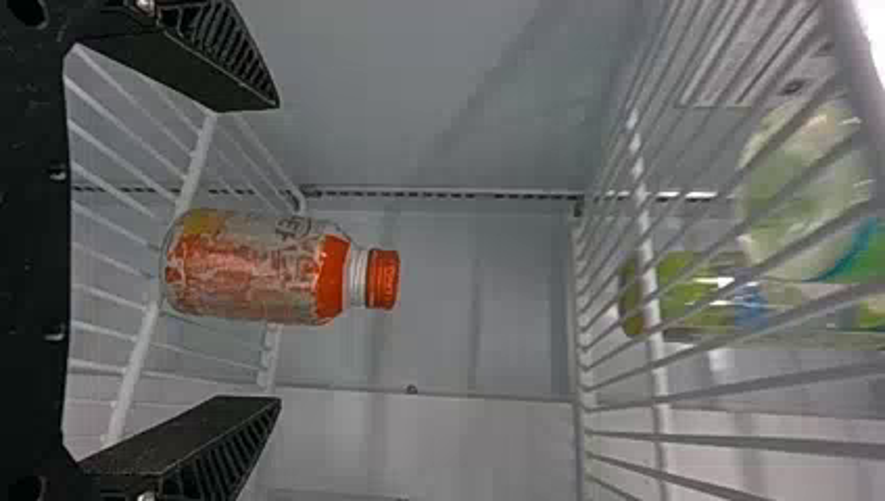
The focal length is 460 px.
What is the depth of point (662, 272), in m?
0.259
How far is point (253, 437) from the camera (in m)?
0.145
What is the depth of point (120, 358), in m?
0.425
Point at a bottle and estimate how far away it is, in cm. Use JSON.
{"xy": [253, 266], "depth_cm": 24.7}
